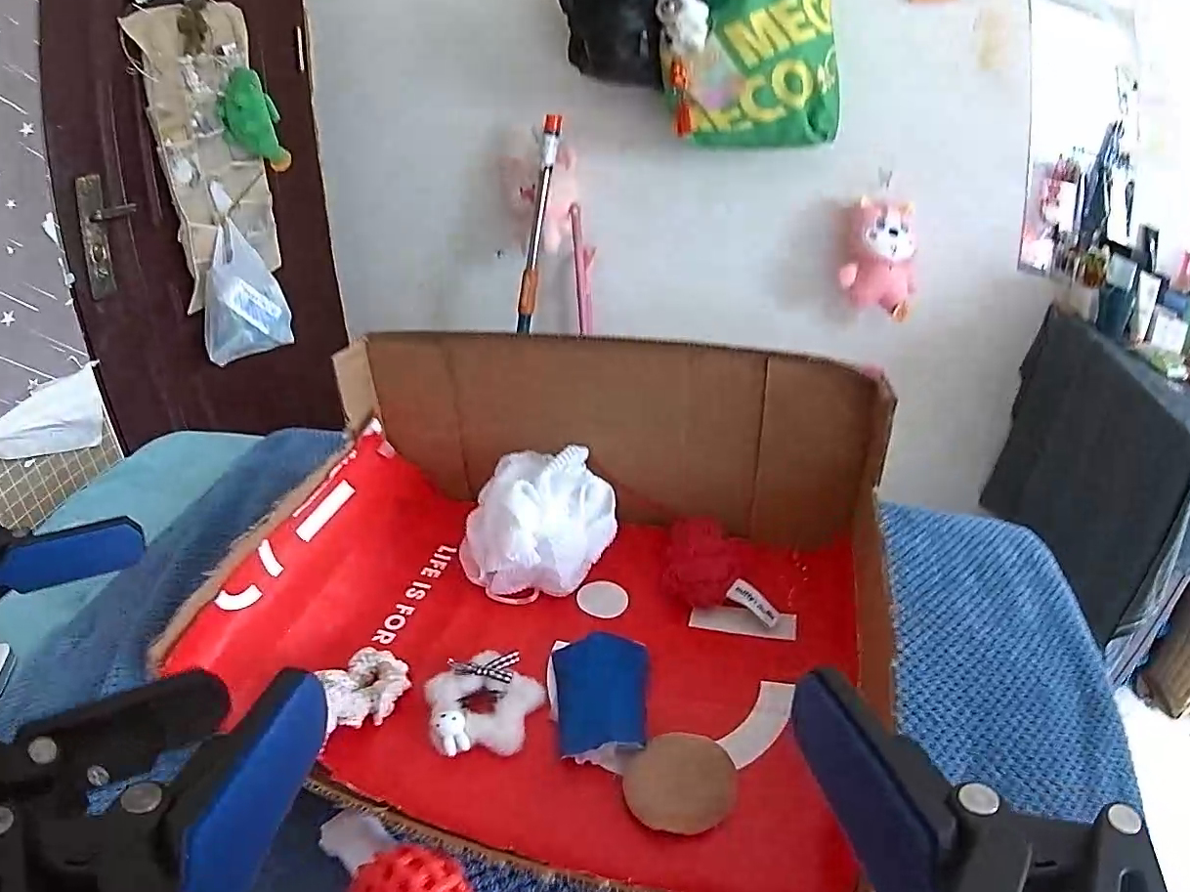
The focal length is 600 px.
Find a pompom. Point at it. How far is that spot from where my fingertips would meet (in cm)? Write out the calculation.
Where the fingertips would meet: pixel (562, 670), depth ~ 12.9 cm
Pompom: pixel (700, 557), depth ~ 35.7 cm
Ahead = object depth - fingertip depth = 35.7 - 12.9 = 22.8 cm
Right of the fingertips ~ 8.6 cm
Down from the fingertips ~ -0.5 cm
Distance = sqrt(ahead**2 + right**2 + down**2) = sqrt(22.8**2 + 8.6**2 + (-0.5)**2) = 24.4 cm
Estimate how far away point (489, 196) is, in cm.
129.5
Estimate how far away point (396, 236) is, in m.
1.441
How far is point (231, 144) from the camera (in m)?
1.036
